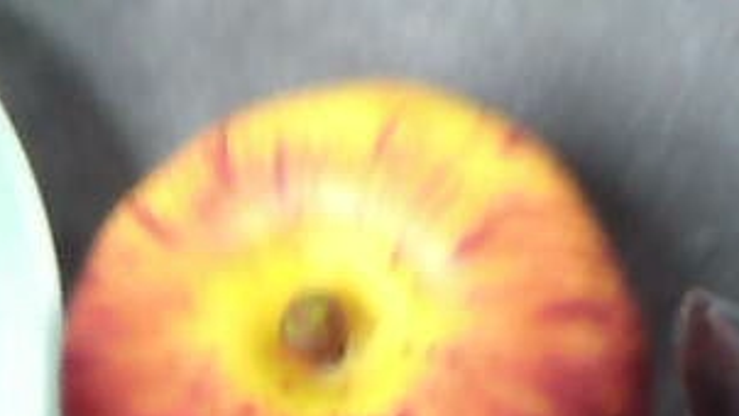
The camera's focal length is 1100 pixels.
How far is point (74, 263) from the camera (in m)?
0.188
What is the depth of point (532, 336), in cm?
11.0
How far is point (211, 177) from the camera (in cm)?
12.5
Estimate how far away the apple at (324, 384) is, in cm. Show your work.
Actual size ~ 6.2 cm
Endpoints: (64, 384), (647, 384)
Size in pixels = 647 - 64 = 583 px
Distance = focal length * actual size / size in pixels = 1100 * 6.2 / 583 = 11.7 cm
